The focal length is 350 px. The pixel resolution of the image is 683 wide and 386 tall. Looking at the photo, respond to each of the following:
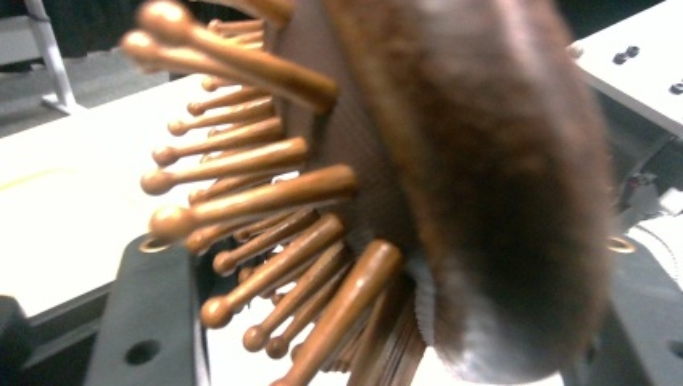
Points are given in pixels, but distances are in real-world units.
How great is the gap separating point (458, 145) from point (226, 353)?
0.762 ft

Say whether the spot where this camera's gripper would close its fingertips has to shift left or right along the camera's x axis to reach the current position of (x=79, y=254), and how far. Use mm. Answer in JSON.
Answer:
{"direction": "left", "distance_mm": 209}

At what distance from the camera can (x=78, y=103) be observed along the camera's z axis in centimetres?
158.5

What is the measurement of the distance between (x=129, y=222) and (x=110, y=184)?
6.2 cm

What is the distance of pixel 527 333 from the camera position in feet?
0.19

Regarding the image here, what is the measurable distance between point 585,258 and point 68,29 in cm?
240.4

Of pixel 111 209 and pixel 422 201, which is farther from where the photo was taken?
pixel 111 209

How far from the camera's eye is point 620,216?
6.20 inches

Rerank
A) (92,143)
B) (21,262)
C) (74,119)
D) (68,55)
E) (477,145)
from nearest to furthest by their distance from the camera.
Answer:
1. (477,145)
2. (21,262)
3. (92,143)
4. (74,119)
5. (68,55)

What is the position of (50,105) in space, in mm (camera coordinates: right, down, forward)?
(-1270, -385, 1514)

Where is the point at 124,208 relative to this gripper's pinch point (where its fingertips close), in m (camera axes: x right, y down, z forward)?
(-0.202, 0.018, 0.208)

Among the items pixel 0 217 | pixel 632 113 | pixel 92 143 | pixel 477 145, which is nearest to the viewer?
pixel 477 145

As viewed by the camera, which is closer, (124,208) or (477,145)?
(477,145)

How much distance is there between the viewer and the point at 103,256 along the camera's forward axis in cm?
27.2

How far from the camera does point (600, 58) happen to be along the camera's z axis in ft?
0.48

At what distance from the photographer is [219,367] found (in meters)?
0.22

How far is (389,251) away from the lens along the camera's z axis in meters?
0.07

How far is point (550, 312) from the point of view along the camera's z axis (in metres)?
0.06

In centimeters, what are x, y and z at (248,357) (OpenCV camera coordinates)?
(-6.1, 10.9, 23.1)

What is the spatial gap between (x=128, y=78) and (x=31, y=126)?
607 millimetres

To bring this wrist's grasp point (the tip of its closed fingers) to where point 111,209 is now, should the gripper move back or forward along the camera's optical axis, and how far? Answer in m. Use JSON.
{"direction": "forward", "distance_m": 0.204}

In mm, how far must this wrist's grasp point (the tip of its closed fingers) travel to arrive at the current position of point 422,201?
54

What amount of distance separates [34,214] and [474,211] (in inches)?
14.53

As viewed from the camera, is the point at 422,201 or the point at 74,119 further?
the point at 74,119

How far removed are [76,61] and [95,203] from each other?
85.75 inches

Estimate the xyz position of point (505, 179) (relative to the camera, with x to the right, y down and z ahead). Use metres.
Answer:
(0.024, -0.002, 0.050)

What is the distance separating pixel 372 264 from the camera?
0.213 feet
